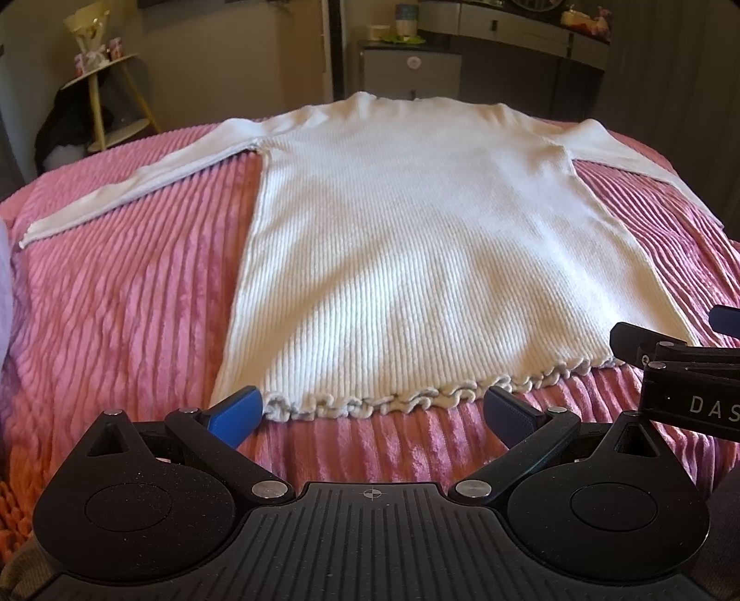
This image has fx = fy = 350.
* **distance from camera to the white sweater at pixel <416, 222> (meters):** 0.298
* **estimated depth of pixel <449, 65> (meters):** 1.118
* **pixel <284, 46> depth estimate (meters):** 1.350
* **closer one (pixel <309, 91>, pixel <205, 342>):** pixel <205, 342>
